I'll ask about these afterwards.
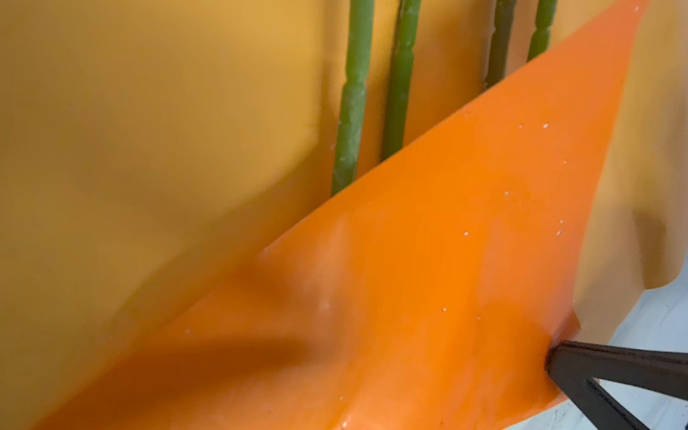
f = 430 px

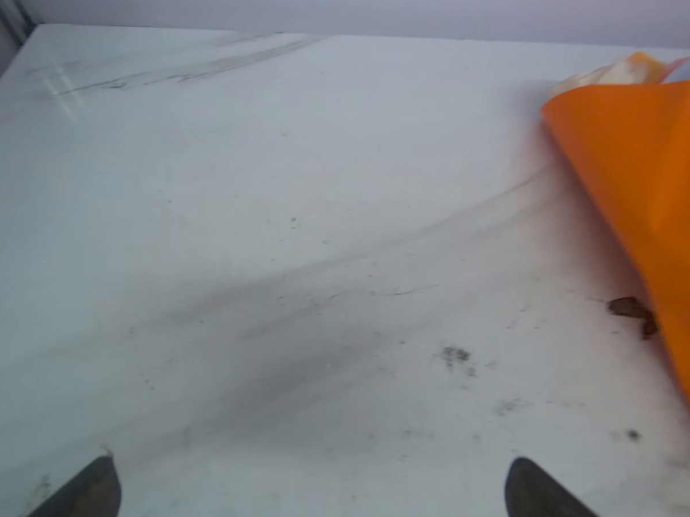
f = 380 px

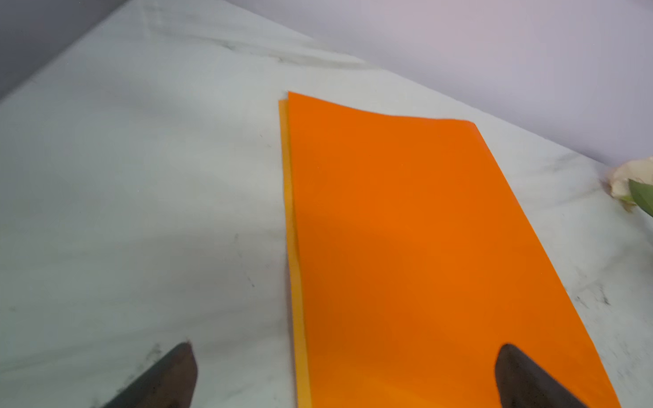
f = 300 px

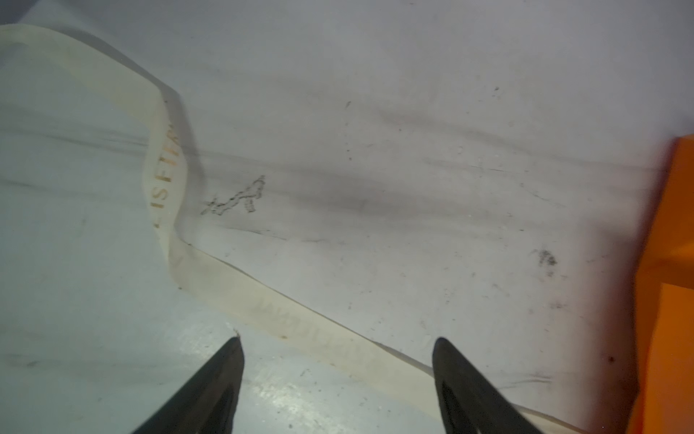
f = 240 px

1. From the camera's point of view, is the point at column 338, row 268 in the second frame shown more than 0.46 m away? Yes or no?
no
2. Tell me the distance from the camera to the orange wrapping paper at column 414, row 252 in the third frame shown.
0.284 m
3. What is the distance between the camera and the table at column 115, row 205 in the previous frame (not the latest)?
0.234 m
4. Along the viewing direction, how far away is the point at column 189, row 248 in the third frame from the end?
0.270 m
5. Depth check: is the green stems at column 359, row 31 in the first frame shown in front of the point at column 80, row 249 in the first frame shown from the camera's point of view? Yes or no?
no
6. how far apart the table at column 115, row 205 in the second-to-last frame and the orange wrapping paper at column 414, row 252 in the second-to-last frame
0.249 m
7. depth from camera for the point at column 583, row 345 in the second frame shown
0.248 m
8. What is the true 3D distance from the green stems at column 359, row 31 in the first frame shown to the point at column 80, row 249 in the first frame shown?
0.076 m
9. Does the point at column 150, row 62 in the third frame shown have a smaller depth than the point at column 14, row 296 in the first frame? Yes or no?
no
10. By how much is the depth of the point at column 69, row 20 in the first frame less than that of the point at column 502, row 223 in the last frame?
0.128 m
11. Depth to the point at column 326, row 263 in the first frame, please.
0.113 m
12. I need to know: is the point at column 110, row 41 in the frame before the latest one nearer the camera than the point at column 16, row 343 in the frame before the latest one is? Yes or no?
no
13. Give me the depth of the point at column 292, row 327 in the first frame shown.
0.110 m
